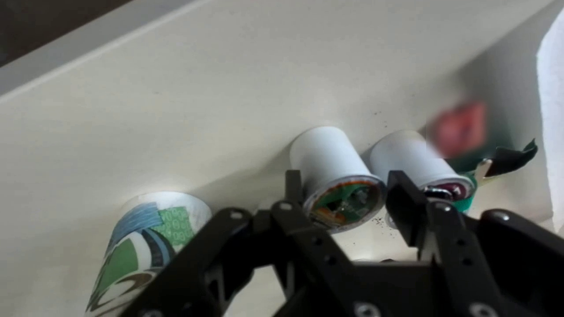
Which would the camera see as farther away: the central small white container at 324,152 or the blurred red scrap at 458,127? Checking the central small white container at 324,152 against the blurred red scrap at 458,127, the farther from the camera turns out to be the blurred red scrap.
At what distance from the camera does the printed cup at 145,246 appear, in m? In this image, the depth of the printed cup at 145,246 is roughly 0.167 m.
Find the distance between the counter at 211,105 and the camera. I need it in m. Along the camera's viewing axis, the counter at 211,105 is 0.159 m out.
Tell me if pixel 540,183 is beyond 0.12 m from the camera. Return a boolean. True
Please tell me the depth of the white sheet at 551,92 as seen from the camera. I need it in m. The white sheet at 551,92 appears at a camera distance of 0.174 m.
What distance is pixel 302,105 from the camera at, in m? The estimated depth of pixel 302,105 from the camera is 0.169 m.
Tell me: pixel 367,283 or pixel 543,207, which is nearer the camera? Of pixel 367,283 and pixel 543,207, the lower depth value goes to pixel 367,283.
